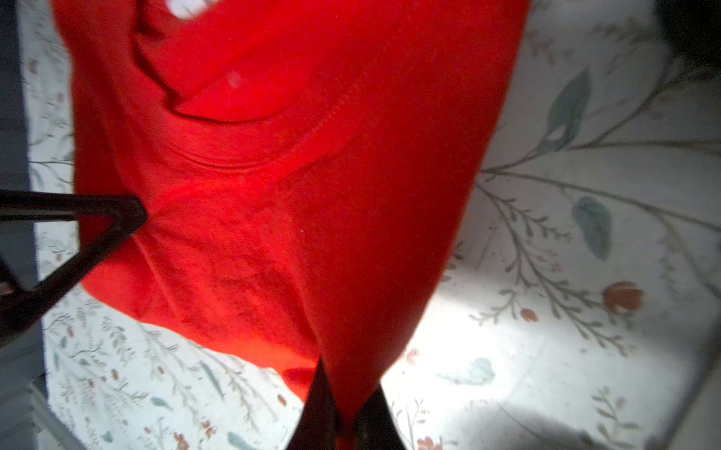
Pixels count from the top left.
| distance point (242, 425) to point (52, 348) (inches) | 11.8 |
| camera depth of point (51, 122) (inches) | 9.1 |
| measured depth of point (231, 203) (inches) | 5.2 |
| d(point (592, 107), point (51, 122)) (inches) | 15.2 |
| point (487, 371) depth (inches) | 4.5 |
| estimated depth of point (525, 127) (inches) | 3.8 |
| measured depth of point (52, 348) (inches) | 11.9 |
